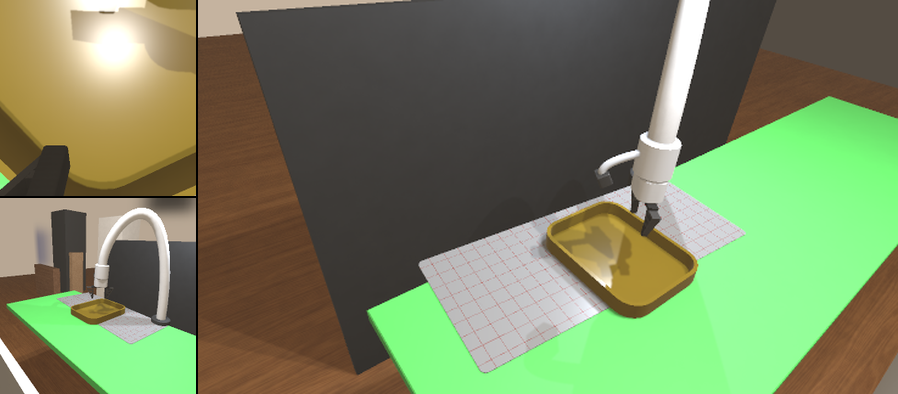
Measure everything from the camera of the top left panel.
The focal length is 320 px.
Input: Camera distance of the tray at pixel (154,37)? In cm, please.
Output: 18.5 cm
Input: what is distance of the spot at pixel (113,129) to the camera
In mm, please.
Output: 222 mm
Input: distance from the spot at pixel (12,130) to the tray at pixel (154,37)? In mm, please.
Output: 117 mm
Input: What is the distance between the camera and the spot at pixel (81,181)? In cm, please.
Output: 25.1 cm
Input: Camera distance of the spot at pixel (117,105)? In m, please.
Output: 0.212 m
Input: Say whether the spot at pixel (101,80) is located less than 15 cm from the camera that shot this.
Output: no
